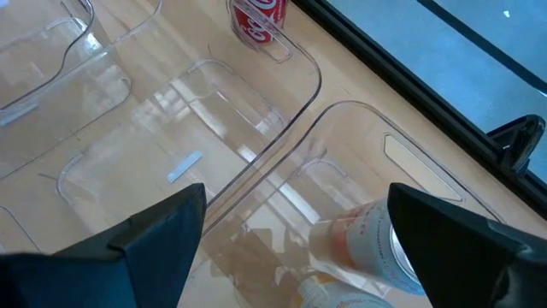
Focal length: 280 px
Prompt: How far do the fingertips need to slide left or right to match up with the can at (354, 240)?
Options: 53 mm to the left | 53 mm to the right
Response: 53 mm to the right

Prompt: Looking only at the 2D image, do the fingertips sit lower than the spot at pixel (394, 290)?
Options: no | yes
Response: no

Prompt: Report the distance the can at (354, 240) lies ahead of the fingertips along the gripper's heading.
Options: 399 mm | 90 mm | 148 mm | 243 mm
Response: 90 mm

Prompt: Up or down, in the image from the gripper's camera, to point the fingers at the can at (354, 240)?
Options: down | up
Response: down

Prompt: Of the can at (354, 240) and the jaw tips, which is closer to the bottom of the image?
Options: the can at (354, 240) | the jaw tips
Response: the can at (354, 240)

